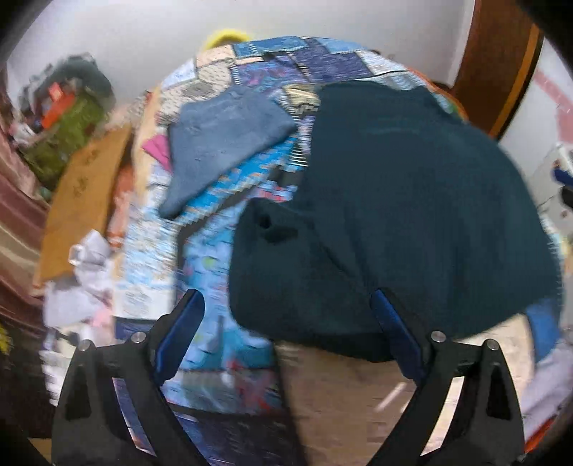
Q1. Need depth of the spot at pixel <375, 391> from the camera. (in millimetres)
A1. roughly 94 mm

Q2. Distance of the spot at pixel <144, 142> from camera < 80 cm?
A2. yes

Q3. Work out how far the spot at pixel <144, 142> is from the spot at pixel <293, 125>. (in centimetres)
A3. roughly 37.4 cm

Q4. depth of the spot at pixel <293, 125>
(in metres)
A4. roughly 0.276 m

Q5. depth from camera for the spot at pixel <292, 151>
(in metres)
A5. roughly 0.264 m

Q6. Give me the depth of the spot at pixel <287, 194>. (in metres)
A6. roughly 0.212 m

